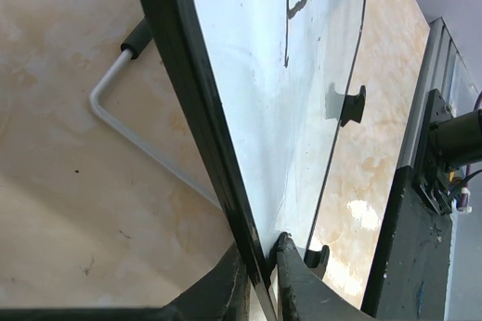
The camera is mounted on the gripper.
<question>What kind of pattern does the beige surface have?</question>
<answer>It has a mottled, marble-like pattern with tan patches and a few small dark specks.</answer>
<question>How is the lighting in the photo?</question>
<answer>Bright, with glare reflecting off the shiny surface</answer>
<question>which way to nudge the arm for the black end cap at (136, 39), left or right
Tell me briefly.</question>
<answer>Left, that's it.</answer>
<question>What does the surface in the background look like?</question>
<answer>It is a smooth, shiny, beige surface that looks like stone or tile.</answer>
